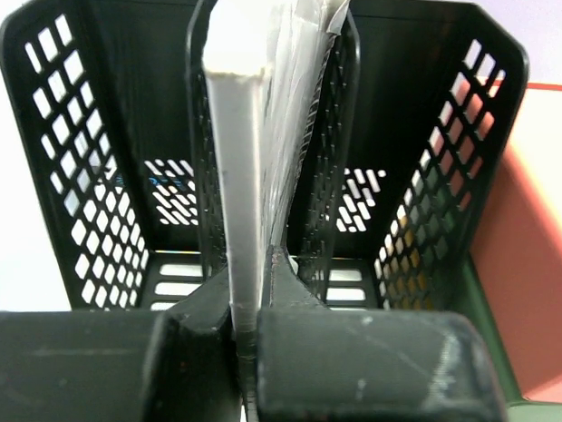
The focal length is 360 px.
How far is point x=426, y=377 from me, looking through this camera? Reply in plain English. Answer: Looks like 1.2 inches.
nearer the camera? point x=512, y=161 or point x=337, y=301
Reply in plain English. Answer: Point x=512, y=161, it seems.
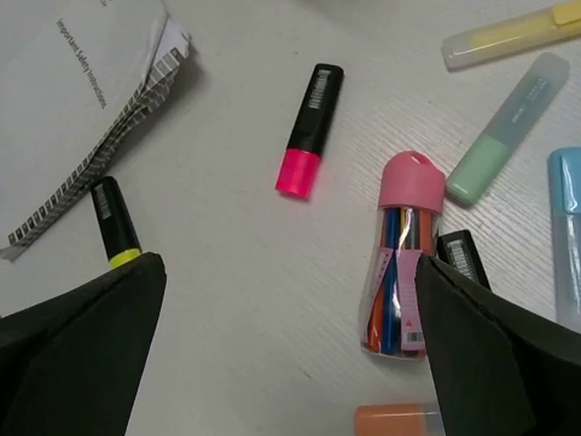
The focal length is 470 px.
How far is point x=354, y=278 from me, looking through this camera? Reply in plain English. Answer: Looks like 13.3 inches.
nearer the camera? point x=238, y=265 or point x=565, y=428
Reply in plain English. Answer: Point x=565, y=428, it seems.
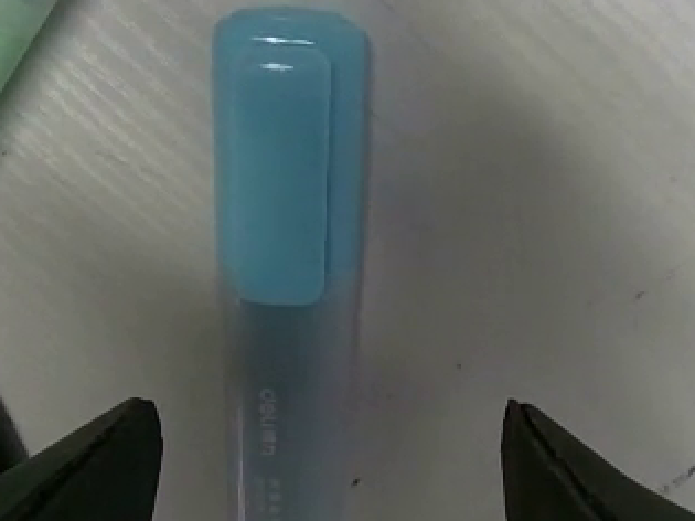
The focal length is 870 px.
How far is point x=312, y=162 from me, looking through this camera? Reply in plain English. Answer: Looks like 5.3 inches.
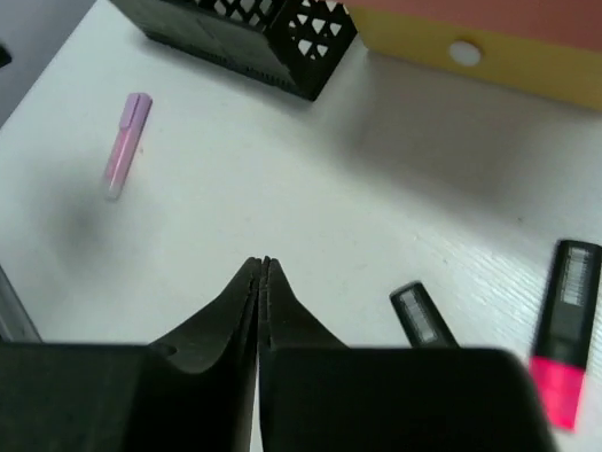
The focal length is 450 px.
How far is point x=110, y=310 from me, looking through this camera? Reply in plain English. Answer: Looks like 16.2 inches.
